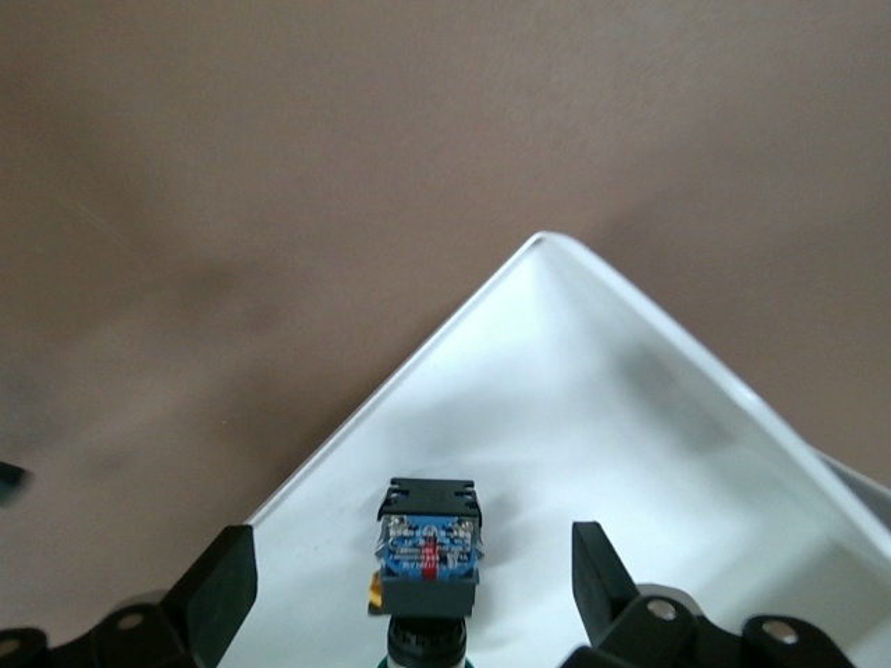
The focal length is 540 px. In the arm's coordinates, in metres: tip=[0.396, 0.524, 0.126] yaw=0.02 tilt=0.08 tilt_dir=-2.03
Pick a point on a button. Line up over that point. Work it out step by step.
Button: pixel (428, 557)
Spot straight below the gripper: (420, 489)
Offset right in the picture ~ 0.003 m
Offset up in the picture ~ -0.017 m
Picture right, in the arm's axes = (cos(yaw), sin(yaw)) = (cos(0.02), sin(0.02)) = (1.000, 0.020)
Picture up, in the arm's axes = (-sin(yaw), cos(yaw)) = (-0.020, 1.000)
Move = offset right * picture right + offset up * picture up = 0.003 * (1.000, 0.020) + (-0.017) * (-0.020, 1.000) = (0.003, -0.017) m
Target = tip + move = (0.396, 0.524) + (0.003, -0.017) = (0.399, 0.507) m
Distance to move = sqrt(0.003**2 + (-0.017)**2) = 0.017 m
Already lined up (within 0.02 m)? 0.017 < 0.02, so yes
